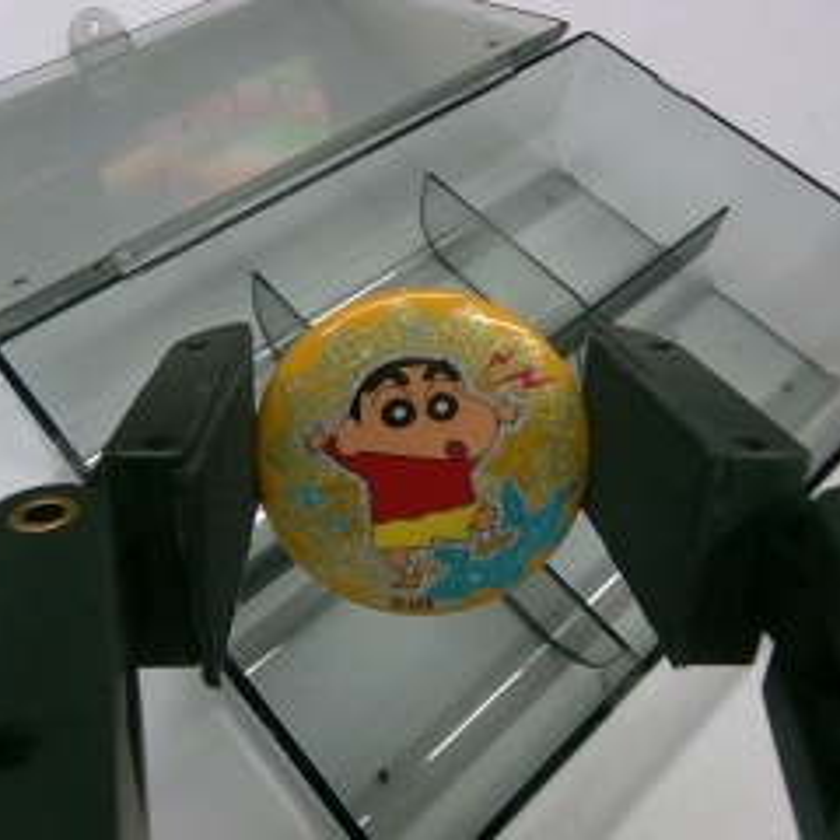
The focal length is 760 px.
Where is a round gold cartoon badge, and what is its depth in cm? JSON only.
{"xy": [421, 446], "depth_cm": 9.0}
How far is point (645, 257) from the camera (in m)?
0.231
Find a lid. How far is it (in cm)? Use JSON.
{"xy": [68, 173], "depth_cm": 23.1}
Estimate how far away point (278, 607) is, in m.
0.166
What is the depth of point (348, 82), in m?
0.266
